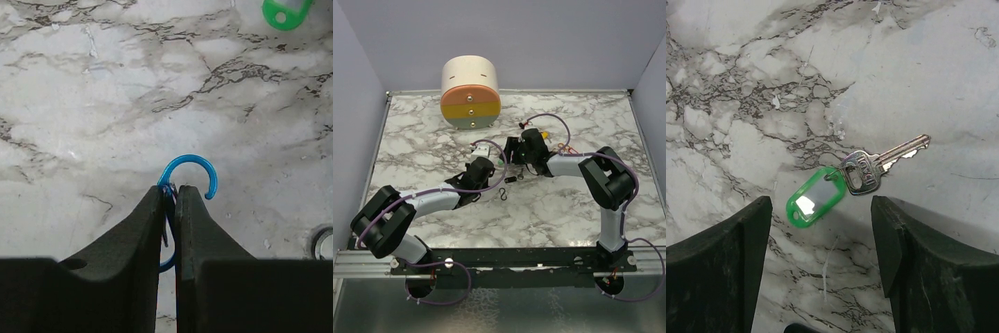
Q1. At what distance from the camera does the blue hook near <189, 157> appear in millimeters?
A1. 180

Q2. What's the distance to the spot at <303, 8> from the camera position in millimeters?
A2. 179

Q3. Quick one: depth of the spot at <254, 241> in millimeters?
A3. 183

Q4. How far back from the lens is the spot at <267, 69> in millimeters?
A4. 181

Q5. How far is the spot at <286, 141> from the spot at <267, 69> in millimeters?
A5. 38

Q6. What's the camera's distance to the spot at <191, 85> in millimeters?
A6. 182

